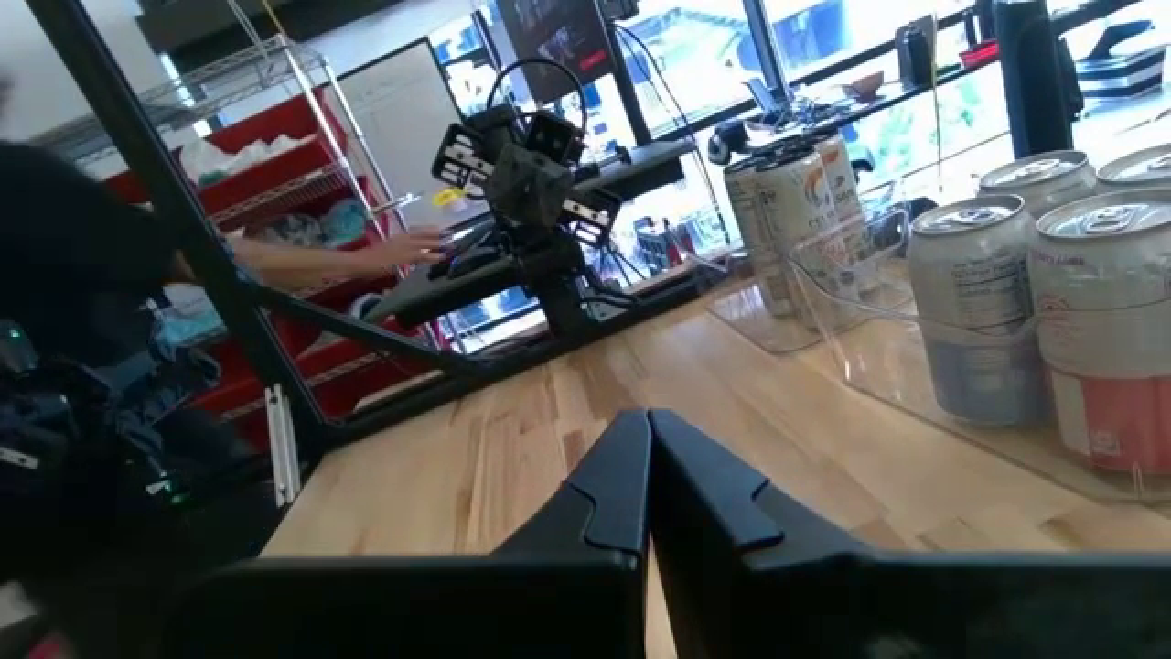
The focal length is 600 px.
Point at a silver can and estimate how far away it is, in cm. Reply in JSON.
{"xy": [765, 259], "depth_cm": 54.7}
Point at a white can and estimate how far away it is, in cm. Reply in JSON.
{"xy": [1051, 180], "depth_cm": 32.8}
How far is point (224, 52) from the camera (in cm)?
326.2
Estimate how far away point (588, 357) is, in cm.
72.8
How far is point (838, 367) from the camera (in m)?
0.478
